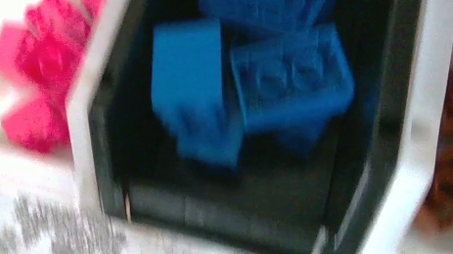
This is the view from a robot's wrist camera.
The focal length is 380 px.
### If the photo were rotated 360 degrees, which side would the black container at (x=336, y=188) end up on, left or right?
Right

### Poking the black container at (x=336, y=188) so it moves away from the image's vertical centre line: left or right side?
Left

